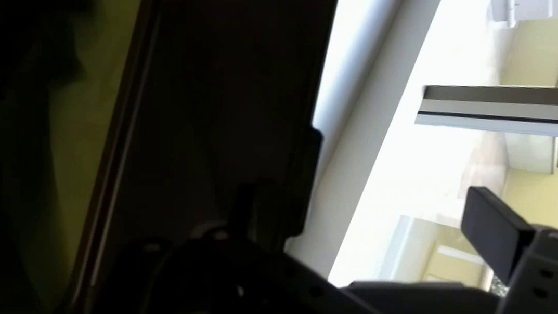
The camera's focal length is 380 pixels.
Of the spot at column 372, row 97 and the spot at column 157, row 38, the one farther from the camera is the spot at column 372, row 97.
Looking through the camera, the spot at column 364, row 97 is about 859 mm away.
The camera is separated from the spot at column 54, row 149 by 264 mm.
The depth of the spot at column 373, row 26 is 878 mm.
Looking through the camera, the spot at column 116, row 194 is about 237 mm away.
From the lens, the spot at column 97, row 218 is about 242 mm away.
